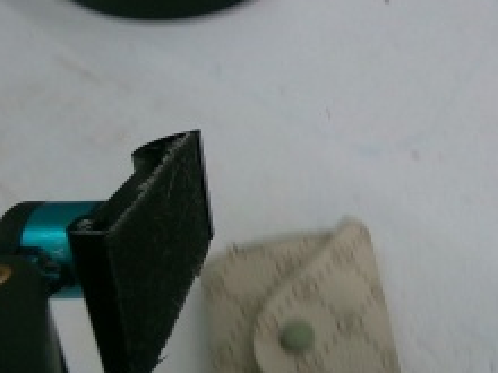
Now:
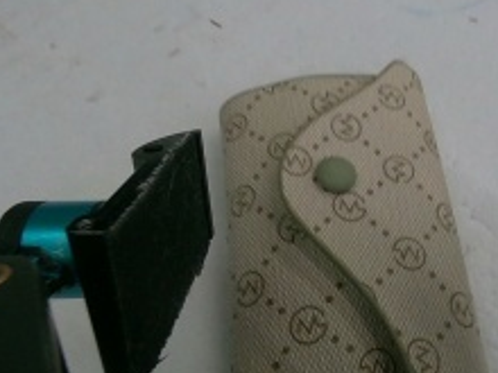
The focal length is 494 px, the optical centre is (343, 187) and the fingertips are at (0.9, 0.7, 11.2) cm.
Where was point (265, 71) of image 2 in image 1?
[238, 217]
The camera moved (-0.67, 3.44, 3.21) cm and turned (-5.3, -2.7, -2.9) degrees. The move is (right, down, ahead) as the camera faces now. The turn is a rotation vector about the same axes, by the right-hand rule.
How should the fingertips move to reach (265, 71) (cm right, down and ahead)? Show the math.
Match in image 1: (238, 217)
Lens distortion: small
With the camera's turn undone = (238, 217) rotated by (5.3, 2.7, 2.9) degrees = (262, 166)
Disparity in y = 166 - 71 = 95 px
Pixels from centre = 166 - 187 = -21 px
Depth = (focal length · move down - pixels from centre · move ahead) / disparity = (494 · 3.44 - (-21) · 3.21) / 95 = (1699.36 - (-67.41)) / 95 = 1766.77 / 95 = 18.6 cm
Right of the camera = (x - centre x) · depth / focal length = (265 - 343) · 18.6 / 494 = -2.9 cm
Down from the camera = (y - centre y) · depth / focal length = (71 - 187) · 18.6 / 494 = -4.4 cm
From the fingertips = (right, down, depth) - fingertips = (-2.9, -4.4, 18.6) - (0.9, 0.7, 11.2) = (-3.8, -5.1, 7.4) cm
If I closed now, would that point be between the fingertips? no
